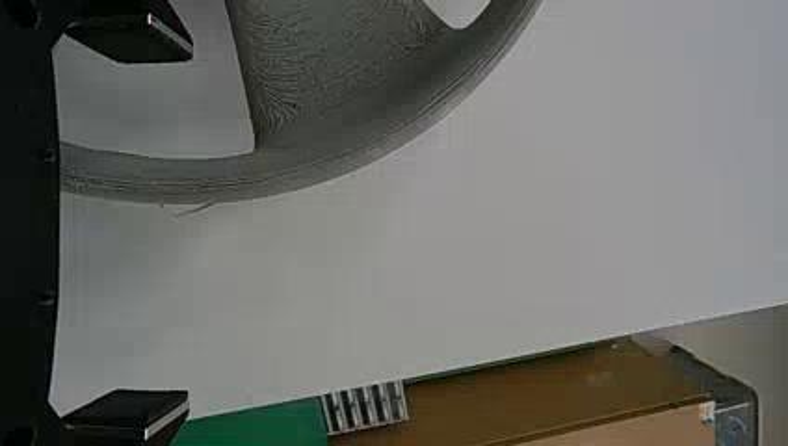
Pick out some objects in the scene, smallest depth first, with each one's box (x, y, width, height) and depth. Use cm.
gray 3D printed wheel: [61, 0, 478, 204], 14.1 cm
brown cardboard box: [329, 340, 385, 106], 108.9 cm

